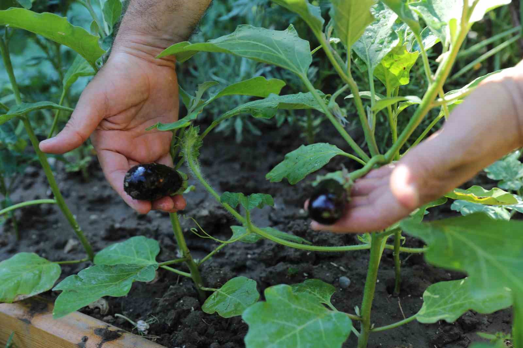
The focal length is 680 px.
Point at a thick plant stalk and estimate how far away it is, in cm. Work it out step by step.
Position in the image: (369, 289)
Edge pixels: (361, 347), (378, 234)
Size in pixels = √((378 − 361)² + (347 − 234)²) = 114 px
Physical size ≈ 12.7 cm
Distance = focal length × physical size ÷ size in pixels = 680 × 12.7 ÷ 114 = 75.8 cm
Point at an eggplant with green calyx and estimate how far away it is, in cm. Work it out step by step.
Position in the image: (154, 181)
Edge pixels: (123, 182), (187, 181)
Size in pixels = √((187 − 123)² + (182 − 181)²) = 64 px
Physical size ≈ 7.7 cm
Distance = focal length × physical size ÷ size in pixels = 680 × 7.7 ÷ 64 = 81.8 cm
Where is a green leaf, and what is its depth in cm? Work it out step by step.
Position in the image: (254, 47)
Edge pixels: (162, 52), (310, 49)
Size in pixels = √((310 − 162)² + (52 − 49)²) = 148 px
Physical size ≈ 16.6 cm
Distance = focal length × physical size ÷ size in pixels = 680 × 16.6 ÷ 148 = 76.3 cm
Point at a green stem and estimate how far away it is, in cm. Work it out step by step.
Position in the image: (429, 94)
Edge pixels: (389, 161), (466, 24)
Size in pixels = √((466 − 389)² + (161 − 24)²) = 157 px
Physical size ≈ 15.7 cm
Distance = focal length × physical size ÷ size in pixels = 680 × 15.7 ÷ 157 = 68.0 cm
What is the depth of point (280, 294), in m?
0.71
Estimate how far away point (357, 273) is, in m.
0.98
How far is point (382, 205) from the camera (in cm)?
64.8
